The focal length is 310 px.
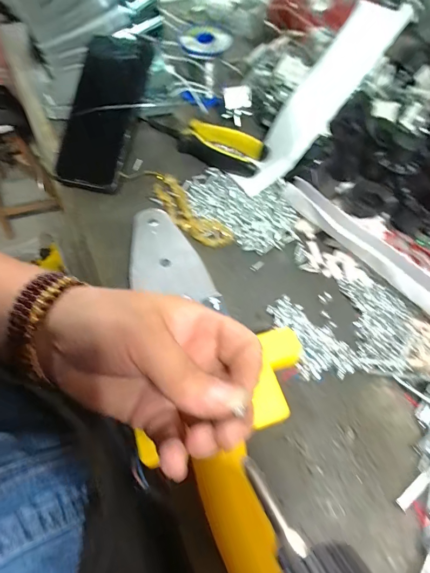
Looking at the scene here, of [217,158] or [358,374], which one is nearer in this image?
[358,374]

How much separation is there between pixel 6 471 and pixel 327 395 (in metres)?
0.217

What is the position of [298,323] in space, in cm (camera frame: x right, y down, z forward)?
(7.5, 3.3, 28.2)

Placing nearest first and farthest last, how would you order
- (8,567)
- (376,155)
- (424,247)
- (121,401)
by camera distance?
(8,567) < (121,401) < (424,247) < (376,155)

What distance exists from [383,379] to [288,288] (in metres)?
0.111

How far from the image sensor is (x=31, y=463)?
14.8cm

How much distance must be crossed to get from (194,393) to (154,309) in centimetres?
4.5

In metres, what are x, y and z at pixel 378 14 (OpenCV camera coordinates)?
(0.159, -0.265, 0.306)

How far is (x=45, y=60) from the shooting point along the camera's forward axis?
41.1cm

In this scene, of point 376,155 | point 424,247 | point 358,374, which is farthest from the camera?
point 376,155

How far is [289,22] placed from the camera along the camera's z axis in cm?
32.5

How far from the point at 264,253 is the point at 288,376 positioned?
12.1 cm

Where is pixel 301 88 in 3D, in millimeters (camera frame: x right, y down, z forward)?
(97, -222, 352)

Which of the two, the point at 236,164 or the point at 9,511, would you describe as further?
the point at 236,164

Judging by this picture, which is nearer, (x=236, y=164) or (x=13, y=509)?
(x=13, y=509)

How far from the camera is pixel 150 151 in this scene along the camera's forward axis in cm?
38.1

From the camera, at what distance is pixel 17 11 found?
412mm

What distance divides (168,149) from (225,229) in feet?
0.458

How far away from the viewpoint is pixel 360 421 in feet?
0.812

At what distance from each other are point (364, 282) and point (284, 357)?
0.133 metres

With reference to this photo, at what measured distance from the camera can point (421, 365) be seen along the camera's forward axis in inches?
10.57

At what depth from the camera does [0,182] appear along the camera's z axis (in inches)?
52.75

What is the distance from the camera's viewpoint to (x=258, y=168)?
13.76 inches
